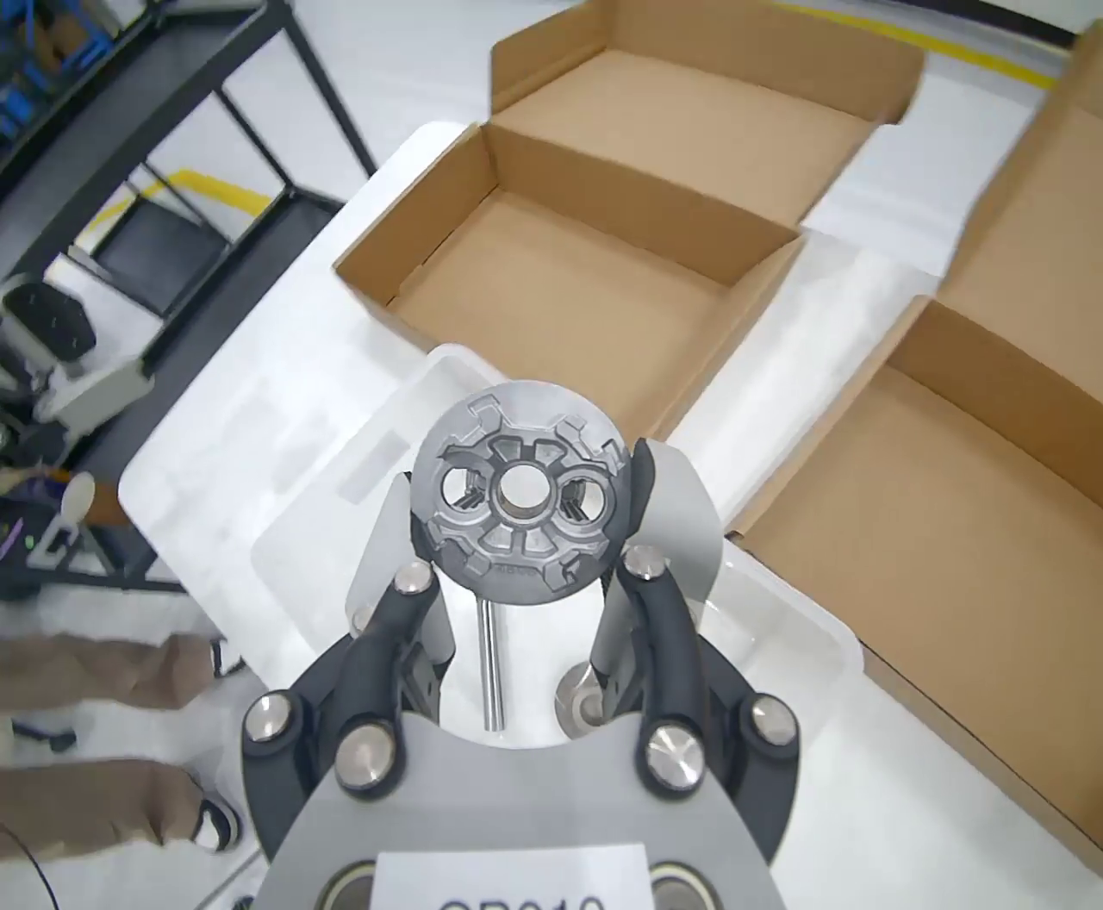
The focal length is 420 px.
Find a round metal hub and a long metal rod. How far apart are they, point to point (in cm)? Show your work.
Round metal hub: pixel (519, 482), depth: about 11.1 cm
Long metal rod: pixel (484, 662), depth: about 29.7 cm
Difference in the image plane: about 14.9 cm
Depth difference = 29.7 - 11.1 = 18.6 cm
Distance = sqrt(difference in the image plane^2 + depth difference^2) = sqrt(14.9^2 + 18.6^2) = 23.8 cm
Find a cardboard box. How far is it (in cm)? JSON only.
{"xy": [603, 238], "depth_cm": 41.0}
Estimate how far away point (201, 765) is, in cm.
95.5
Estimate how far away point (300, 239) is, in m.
0.827
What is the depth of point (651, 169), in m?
0.346
